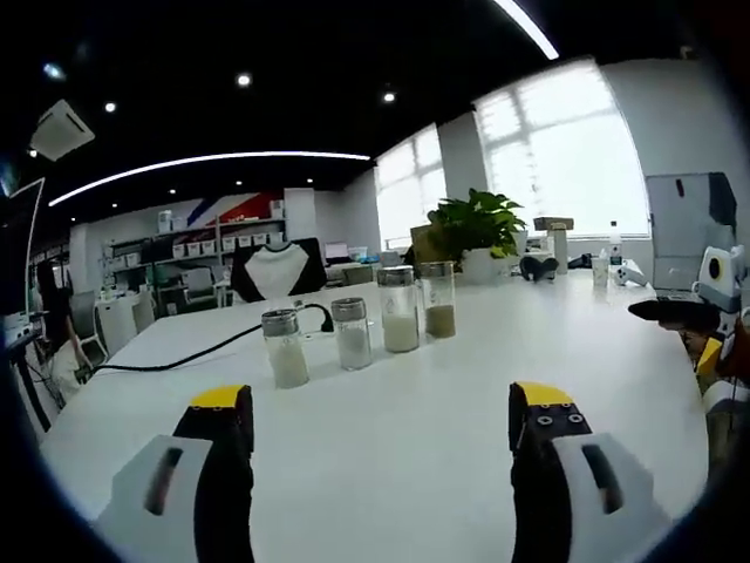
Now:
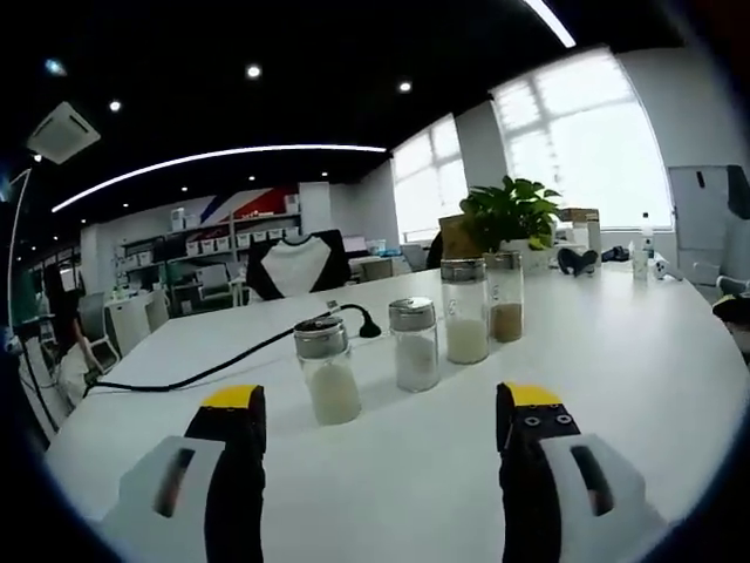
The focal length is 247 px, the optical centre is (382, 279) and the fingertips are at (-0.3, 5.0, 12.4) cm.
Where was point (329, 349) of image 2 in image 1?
[285, 330]
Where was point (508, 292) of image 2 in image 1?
[442, 296]
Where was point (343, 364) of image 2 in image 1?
[296, 342]
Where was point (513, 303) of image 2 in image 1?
[446, 304]
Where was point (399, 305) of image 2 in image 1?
[340, 302]
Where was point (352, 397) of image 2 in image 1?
[301, 370]
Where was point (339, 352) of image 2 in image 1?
[292, 332]
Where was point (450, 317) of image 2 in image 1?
[388, 315]
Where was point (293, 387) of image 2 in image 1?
[261, 366]
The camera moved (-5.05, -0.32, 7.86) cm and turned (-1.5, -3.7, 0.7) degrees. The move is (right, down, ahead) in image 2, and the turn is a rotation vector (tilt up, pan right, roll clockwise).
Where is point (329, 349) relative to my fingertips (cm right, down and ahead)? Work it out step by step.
Same point in image 1: (285, 330)
Lens distortion: too large to triangulate
Depth by eye ≈ 18.2 cm
Right of the camera ≈ -4.1 cm
Down from the camera ≈ 5.4 cm
From the fingertips = (right, down, depth) - fingertips = (-4.1, 5.4, 18.2) - (-0.3, 5.0, 12.4) = (-3.8, 0.4, 5.8) cm
Between the fingers? no
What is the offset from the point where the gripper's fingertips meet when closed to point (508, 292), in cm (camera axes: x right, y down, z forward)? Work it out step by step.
Same point in image 1: (442, 296)
Lens distortion: too large to triangulate
Depth by eye ≈ 29.4 cm
Right of the camera ≈ 16.4 cm
Down from the camera ≈ 1.7 cm
From the fingertips = (right, down, depth) - fingertips = (16.4, 1.7, 29.4) - (-0.3, 5.0, 12.4) = (16.7, -3.3, 17.0) cm
Between the fingers? no
